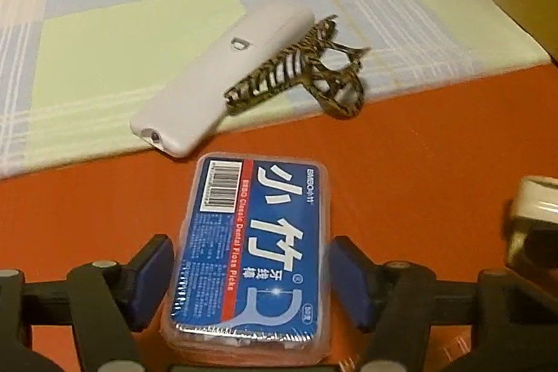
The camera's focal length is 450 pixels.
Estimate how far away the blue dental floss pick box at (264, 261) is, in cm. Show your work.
True size ≈ 4.9 cm
Opposite edges: (175, 256), (328, 265)
Size in the image = √((328 − 175)² + (265 − 256)²) = 153 px
Distance = focal length × true size ÷ size in the image = 450 × 4.9 ÷ 153 = 14.4 cm
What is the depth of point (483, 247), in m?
0.197
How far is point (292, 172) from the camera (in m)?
0.162
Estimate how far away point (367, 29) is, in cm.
30.8
